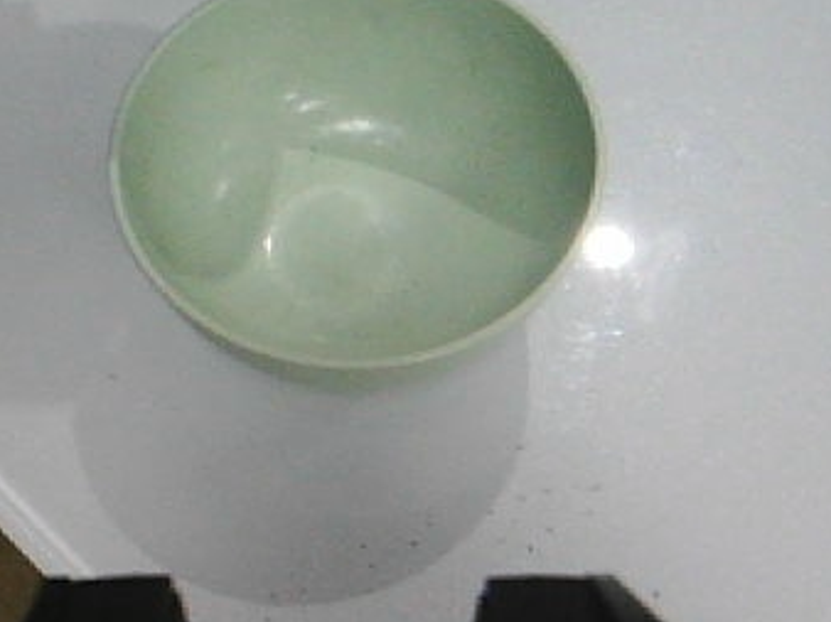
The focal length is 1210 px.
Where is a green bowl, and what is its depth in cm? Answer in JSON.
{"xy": [355, 148], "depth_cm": 38.8}
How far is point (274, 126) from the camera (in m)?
0.381
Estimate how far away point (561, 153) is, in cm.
34.1
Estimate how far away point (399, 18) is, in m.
0.360
